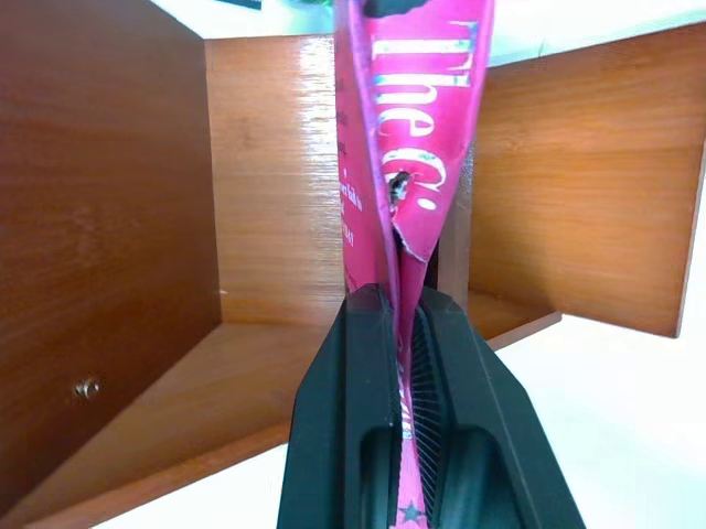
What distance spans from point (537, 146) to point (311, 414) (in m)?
0.277

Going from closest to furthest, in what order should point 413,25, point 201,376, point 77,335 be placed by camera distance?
point 413,25, point 77,335, point 201,376

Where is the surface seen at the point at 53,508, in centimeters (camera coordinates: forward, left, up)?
(14.3, 10.0, -8.0)

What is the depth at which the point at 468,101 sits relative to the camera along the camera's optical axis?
3.12 inches

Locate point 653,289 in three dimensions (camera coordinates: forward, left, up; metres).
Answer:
(0.249, -0.174, -0.013)

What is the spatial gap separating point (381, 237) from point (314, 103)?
0.192 metres

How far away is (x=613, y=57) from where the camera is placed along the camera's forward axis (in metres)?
0.245

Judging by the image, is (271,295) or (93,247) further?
(271,295)

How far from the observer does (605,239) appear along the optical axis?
10.45 inches

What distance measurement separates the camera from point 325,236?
0.268 m

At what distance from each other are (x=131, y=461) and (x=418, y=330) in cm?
14.9

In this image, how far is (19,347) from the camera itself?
0.453 feet

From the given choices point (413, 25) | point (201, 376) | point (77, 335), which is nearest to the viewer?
point (413, 25)

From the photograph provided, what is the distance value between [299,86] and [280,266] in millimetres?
107

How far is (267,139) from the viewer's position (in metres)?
0.257

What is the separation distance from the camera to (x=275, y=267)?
27.6 cm

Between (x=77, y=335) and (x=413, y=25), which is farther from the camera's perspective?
(x=77, y=335)

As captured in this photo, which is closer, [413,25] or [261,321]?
[413,25]

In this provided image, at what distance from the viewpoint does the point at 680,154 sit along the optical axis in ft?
0.752

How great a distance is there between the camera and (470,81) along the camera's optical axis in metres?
0.079

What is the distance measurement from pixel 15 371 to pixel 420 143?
0.472 feet

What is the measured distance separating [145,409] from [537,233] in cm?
26.0

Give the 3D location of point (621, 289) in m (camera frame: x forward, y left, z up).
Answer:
(0.263, -0.163, -0.013)
